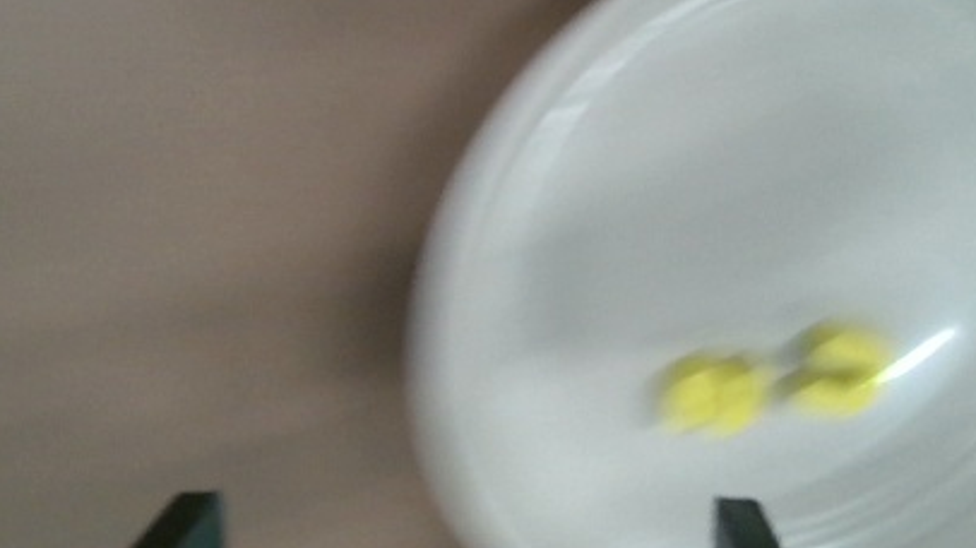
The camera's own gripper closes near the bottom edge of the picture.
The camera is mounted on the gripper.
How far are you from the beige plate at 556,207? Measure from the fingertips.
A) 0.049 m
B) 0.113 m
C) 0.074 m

C

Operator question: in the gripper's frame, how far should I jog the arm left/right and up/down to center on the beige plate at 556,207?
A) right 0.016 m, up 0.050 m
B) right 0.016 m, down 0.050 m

A

